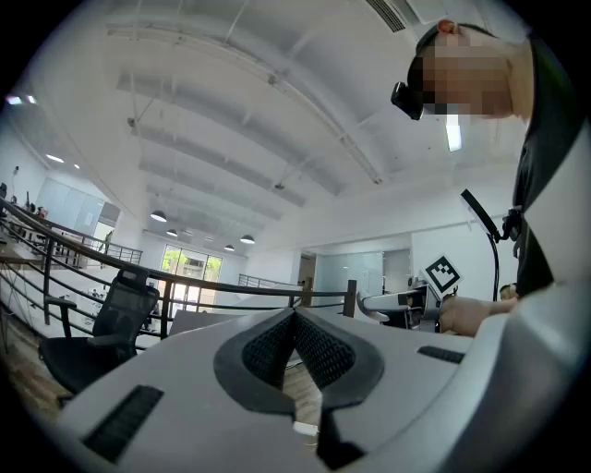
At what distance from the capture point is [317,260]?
19.437 ft

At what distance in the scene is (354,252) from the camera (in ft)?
16.88

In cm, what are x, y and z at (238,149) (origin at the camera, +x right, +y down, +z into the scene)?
(-137.7, -218.1, 290.6)

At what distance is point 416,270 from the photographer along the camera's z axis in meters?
2.03

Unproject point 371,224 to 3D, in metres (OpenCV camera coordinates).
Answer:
(1.714, -0.348, 2.933)

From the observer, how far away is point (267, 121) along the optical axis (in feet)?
7.01

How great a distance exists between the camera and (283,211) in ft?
18.34

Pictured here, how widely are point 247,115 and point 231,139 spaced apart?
89.2 cm

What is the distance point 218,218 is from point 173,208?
2.25m

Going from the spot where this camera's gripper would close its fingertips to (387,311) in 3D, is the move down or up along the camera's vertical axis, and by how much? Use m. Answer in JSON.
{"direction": "down", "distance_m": 0.074}

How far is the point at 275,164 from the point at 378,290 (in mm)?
4951

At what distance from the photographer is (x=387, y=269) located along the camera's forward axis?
4193 mm

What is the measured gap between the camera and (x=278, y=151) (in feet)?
8.74

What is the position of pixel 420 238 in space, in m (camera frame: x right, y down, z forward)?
(2.316, -0.011, 2.100)

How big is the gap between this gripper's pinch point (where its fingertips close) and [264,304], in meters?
3.40

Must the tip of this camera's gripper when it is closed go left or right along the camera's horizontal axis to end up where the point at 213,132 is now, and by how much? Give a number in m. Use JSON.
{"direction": "left", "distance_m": 1.836}

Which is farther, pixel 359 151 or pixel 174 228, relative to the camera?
pixel 174 228

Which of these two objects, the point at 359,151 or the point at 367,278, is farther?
the point at 367,278

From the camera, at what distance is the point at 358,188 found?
3.33 metres

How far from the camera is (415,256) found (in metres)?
2.11

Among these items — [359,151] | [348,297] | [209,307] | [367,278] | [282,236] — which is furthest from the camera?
[282,236]

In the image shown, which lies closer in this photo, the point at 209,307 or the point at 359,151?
the point at 209,307

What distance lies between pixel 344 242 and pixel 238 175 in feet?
11.16

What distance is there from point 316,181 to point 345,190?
912 millimetres

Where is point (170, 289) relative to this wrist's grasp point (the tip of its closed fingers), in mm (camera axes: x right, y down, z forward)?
(-1149, 405, 874)

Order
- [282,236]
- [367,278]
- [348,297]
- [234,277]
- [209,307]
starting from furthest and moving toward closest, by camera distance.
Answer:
[234,277], [282,236], [367,278], [348,297], [209,307]

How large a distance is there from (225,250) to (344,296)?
6.50m
